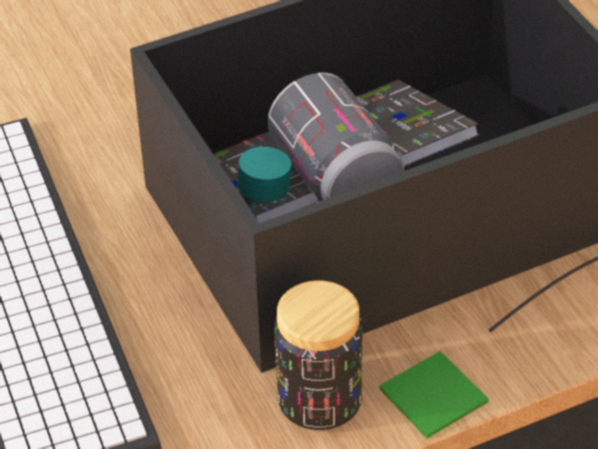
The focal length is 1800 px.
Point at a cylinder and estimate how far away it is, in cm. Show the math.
Position in the image: (263, 174)
Edges: (238, 174), (290, 174)
Size in pixels = 290 - 238 = 52 px
Actual size ~ 4.4 cm
Depth = focal length * actual size / size in pixels = 1800 * 4.4 / 52 = 152.3 cm
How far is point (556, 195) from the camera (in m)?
1.576
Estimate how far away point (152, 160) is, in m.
1.654
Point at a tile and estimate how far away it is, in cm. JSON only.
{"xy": [434, 394], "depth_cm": 152.2}
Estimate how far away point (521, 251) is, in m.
1.605
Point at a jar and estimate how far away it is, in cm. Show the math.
Position in the image: (331, 137)
Edges: (293, 167), (367, 112)
Size in pixels = sqrt((367 - 293)**2 + (167 - 112)**2) = 92 px
Actual size ~ 7.8 cm
Depth = focal length * actual size / size in pixels = 1800 * 7.8 / 92 = 152.6 cm
